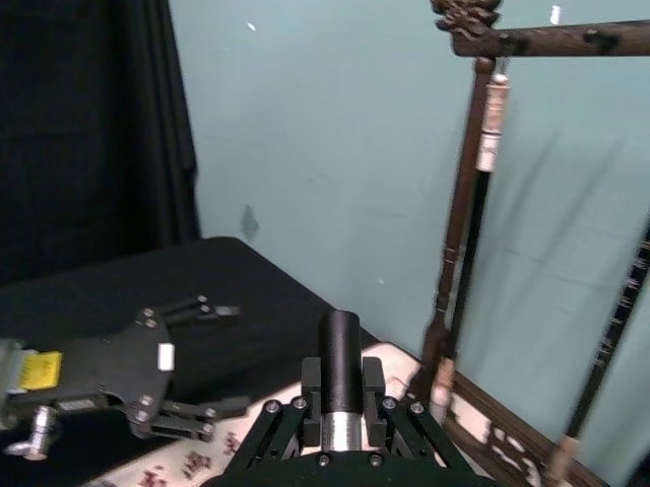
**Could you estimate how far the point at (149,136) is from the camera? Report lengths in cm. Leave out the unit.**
78.9

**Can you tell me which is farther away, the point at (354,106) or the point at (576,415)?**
point at (354,106)

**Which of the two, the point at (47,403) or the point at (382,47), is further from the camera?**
point at (382,47)

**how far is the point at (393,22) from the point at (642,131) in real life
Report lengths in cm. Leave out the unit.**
23.7

